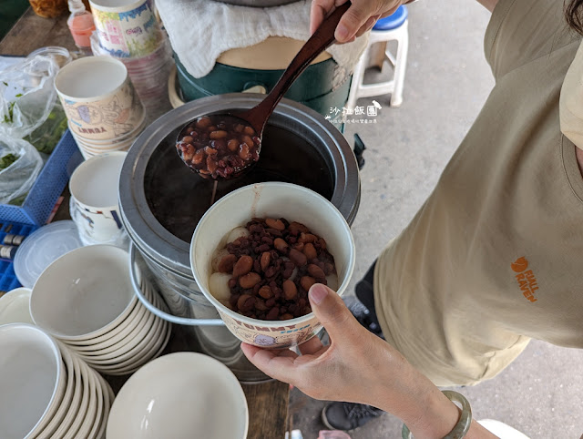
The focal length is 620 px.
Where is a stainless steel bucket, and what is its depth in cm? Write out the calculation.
Location: (188, 198)
Endpoints: (141, 299), (305, 107)
Apparent size = √((305 - 141)² + (299 - 107)²) = 253 px
Physical size ≈ 31.7 cm
Depth = focal length · physical size / apparent size = 620 · 31.7 / 253 = 77.7 cm
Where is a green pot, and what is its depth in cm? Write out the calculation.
Location: (249, 77)
Endpoints: (178, 77), (349, 88)
Apparent size = √((349 - 178)² + (88 - 77)²) = 171 px
Physical size ≈ 24.7 cm
Depth = focal length · physical size / apparent size = 620 · 24.7 / 171 = 89.6 cm
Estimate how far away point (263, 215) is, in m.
0.677
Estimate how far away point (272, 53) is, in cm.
83.4
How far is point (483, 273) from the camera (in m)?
0.761
